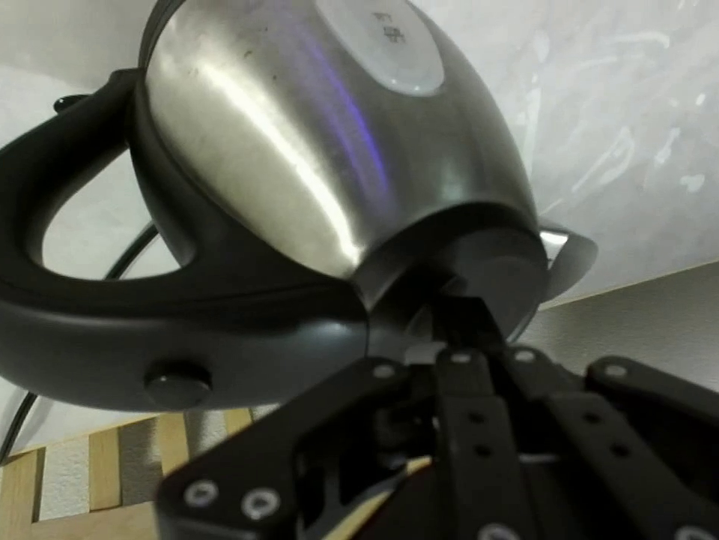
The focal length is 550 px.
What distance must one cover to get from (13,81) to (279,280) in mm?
236

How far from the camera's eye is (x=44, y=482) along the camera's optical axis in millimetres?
471

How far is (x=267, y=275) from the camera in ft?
0.502

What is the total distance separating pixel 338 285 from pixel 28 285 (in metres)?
0.082

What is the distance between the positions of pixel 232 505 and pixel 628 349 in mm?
654

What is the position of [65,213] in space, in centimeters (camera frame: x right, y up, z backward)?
(-18.4, 3.5, -34.5)

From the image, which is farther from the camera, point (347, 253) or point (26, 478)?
point (26, 478)

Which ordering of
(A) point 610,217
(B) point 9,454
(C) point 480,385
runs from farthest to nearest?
(A) point 610,217
(B) point 9,454
(C) point 480,385

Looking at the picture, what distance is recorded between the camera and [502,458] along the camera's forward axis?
0.086m

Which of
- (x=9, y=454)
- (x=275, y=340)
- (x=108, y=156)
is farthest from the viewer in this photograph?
(x=9, y=454)

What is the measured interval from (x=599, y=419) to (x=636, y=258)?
1.861 ft

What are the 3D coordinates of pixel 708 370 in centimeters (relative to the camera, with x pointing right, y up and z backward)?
(39.7, -11.4, -62.3)

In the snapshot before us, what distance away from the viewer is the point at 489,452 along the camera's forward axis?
8.8 centimetres

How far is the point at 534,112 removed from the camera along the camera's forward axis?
1.380 ft

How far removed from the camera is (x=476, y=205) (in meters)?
0.158

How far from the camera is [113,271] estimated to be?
1.229ft

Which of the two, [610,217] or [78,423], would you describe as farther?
[610,217]

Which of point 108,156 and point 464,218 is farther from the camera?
point 108,156

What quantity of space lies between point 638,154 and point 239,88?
438 millimetres

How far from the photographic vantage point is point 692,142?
506mm

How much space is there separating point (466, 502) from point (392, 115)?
0.112 m

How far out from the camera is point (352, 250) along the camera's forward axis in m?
0.152

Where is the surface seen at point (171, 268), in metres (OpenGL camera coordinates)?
(-0.132, 0.001, -0.389)
